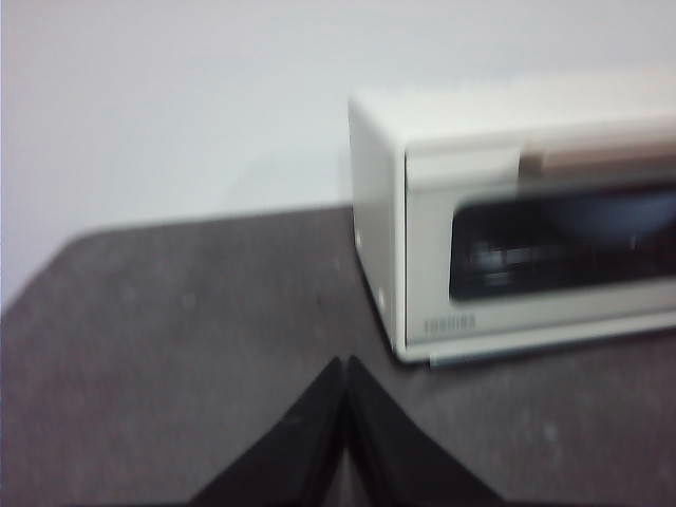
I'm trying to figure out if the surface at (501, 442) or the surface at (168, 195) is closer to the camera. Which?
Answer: surface at (501, 442)
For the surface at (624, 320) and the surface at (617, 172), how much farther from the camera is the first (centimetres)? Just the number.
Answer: 7.3
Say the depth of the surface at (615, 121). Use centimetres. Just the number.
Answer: 30.7
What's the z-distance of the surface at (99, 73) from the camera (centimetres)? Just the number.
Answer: 62.7
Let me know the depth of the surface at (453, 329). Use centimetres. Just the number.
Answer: 37.5
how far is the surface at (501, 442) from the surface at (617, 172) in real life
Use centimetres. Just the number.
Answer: 20.1
